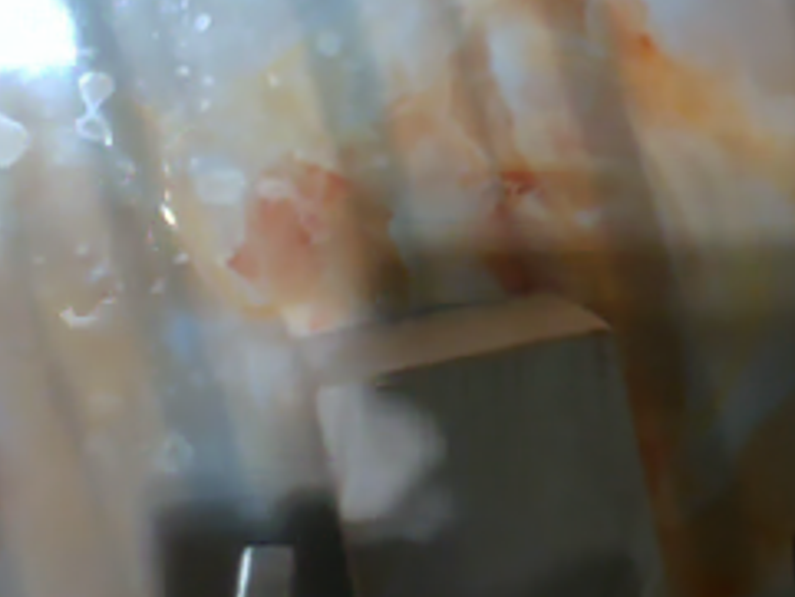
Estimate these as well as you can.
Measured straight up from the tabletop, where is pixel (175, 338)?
About 0.0 centimeters.
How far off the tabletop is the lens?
About 27.9 centimeters.
